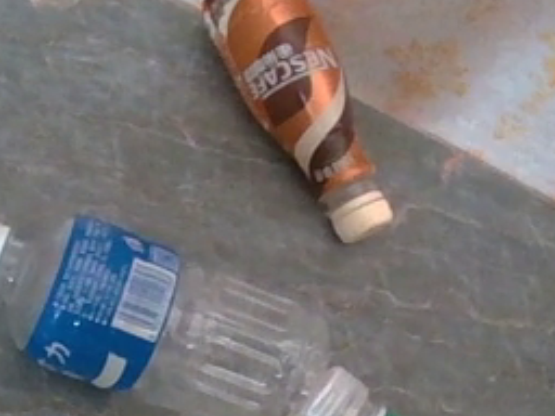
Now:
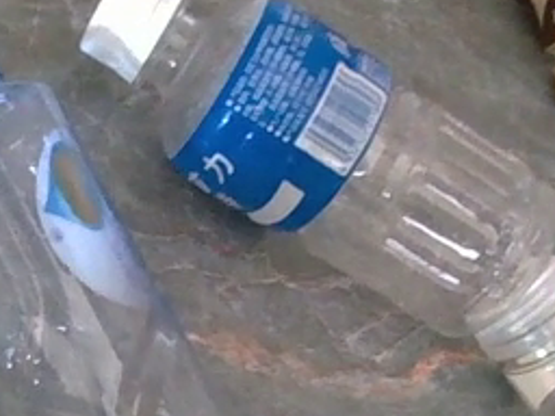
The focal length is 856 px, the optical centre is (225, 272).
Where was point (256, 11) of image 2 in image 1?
[67, 231]
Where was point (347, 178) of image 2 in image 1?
[157, 343]
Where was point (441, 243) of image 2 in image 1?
[238, 378]
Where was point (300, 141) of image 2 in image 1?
[115, 323]
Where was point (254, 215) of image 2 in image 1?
[96, 382]
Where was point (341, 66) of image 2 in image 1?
[137, 260]
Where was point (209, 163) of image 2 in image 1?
[50, 350]
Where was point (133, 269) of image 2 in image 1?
out of view
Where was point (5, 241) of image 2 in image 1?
out of view
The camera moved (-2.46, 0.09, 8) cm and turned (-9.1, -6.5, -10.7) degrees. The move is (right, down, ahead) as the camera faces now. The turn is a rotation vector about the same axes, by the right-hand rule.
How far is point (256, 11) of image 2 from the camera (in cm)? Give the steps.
Same point in image 1: (67, 231)
Lens distortion: small
Corrected for the turn = (67, 231) rotated by (9.1, 6.5, 10.7) degrees = (186, 75)
Shift in x = 186 − 256 = -70 px
Pixels from centre = 186 − 225 = -39 px
Depth = (focal length × move right − pixels from centre × move ahead) ÷ shift = (856 × (-2.46) − (-39) × 8) ÷ (-70) = (-2105.76 − (-312)) ÷ (-70) = -1793.76 ÷ (-70) = 25.6 cm
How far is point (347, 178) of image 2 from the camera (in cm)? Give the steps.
Same point in image 1: (157, 343)
Lens distortion: small
Corrected for the turn = (157, 343) rotated by (9.1, 6.5, 10.7) degrees = (255, 203)
Shift in x = 255 − 347 = -92 px
Pixels from centre = 255 − 225 = 30 px
Depth = (focal length × move right − pixels from centre × move ahead) ÷ shift = (856 × (-2.46) − 30 × 8) ÷ (-92) = (-2105.76 − 240) ÷ (-92) = -2345.76 ÷ (-92) = 25.5 cm
